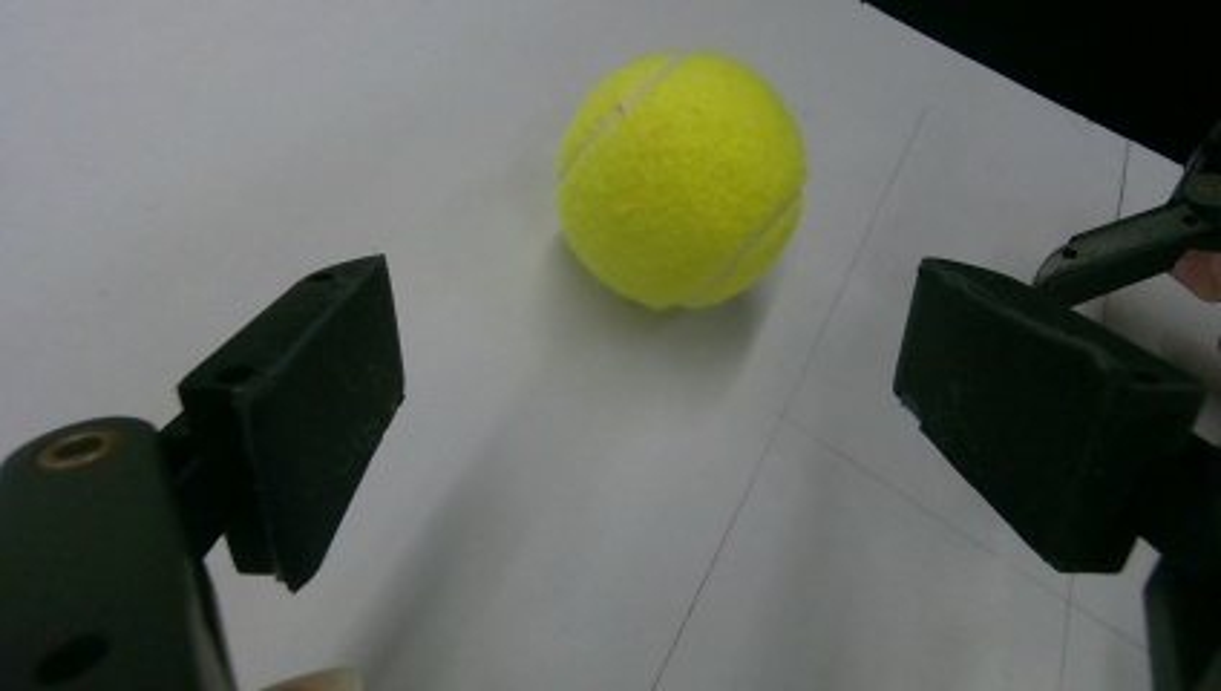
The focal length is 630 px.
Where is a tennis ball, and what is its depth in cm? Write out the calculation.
Position in the image: (681, 151)
Edges: (682, 56), (682, 306)
Apparent size = 306 − 56 = 250 px
Actual size ≈ 6.0 cm
Distance from the camera = focal length × actual size / apparent size = 630 × 6.0 / 250 = 15.1 cm
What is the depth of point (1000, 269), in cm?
23.8
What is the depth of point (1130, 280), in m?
0.17
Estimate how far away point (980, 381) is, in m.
0.08
